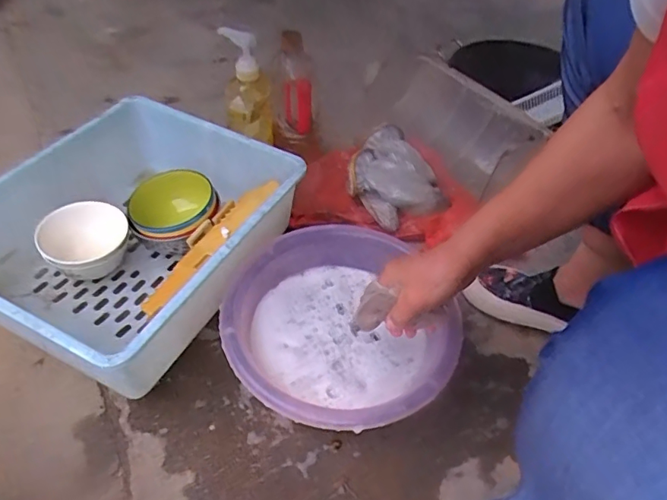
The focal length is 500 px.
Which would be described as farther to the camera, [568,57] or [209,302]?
[209,302]

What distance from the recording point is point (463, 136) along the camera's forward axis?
3.149 feet

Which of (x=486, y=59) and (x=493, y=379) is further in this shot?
(x=486, y=59)

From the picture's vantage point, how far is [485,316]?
74.6 cm

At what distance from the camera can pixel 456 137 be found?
0.965 meters

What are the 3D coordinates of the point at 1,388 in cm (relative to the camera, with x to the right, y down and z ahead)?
(-42.9, 17.9, 64.5)

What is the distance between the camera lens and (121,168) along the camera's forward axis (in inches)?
31.52

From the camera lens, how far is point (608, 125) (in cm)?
41.0

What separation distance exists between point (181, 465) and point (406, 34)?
1.235 metres

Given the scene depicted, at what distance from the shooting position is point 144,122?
0.752 metres

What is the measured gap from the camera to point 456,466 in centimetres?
60.7

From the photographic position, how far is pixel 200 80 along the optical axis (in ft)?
3.797

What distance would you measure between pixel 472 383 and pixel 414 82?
2.190 ft

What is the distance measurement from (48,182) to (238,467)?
469 mm

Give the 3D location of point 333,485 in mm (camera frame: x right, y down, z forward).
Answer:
(0, 273, 579)

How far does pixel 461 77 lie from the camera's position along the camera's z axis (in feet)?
3.408

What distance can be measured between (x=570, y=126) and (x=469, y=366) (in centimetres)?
37.5

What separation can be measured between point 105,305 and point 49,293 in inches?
3.18

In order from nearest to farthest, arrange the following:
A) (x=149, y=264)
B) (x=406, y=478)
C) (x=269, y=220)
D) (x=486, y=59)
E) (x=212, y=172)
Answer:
(x=406, y=478) → (x=269, y=220) → (x=149, y=264) → (x=212, y=172) → (x=486, y=59)

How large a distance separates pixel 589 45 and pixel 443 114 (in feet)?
1.766

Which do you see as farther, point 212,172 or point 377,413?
point 212,172

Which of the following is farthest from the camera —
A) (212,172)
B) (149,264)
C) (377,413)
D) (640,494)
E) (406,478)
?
(212,172)

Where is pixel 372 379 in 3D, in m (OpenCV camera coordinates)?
(0.049, 0.161, 0.622)
